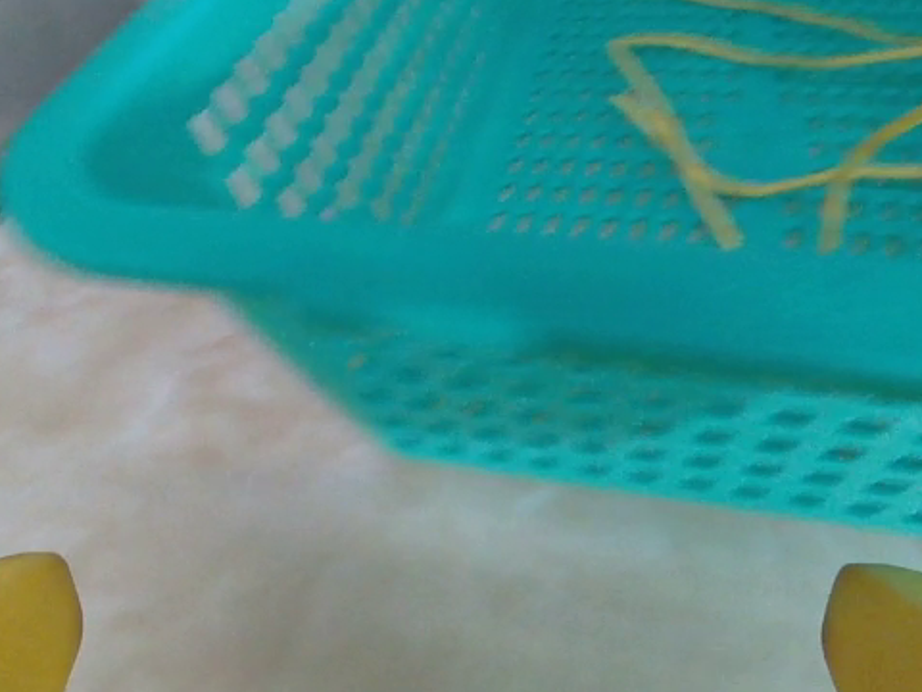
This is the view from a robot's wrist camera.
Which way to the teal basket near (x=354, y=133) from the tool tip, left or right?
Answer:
left
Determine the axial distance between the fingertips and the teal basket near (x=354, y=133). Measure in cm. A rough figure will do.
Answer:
13 cm
